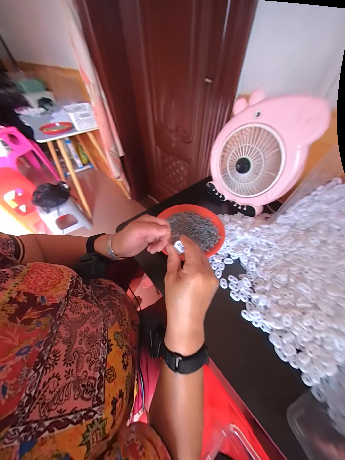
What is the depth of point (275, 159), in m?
0.36
